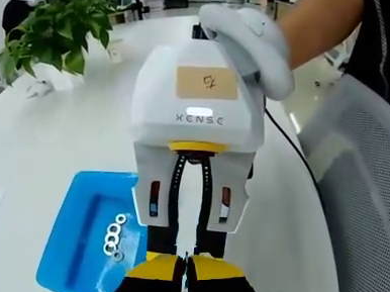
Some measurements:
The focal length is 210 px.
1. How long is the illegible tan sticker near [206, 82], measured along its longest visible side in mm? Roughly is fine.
26
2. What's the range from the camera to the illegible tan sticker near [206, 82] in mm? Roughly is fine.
86
